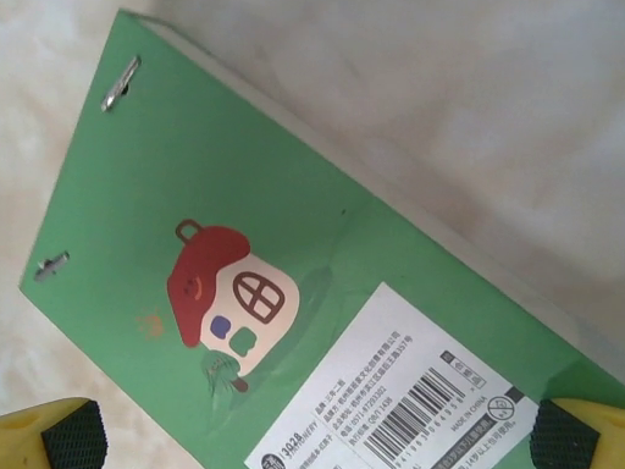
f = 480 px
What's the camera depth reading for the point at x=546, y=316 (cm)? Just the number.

9.1

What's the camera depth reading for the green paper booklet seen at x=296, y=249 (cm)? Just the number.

10.7

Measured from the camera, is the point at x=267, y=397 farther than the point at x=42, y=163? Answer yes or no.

No.

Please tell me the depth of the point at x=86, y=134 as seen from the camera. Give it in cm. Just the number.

12.7

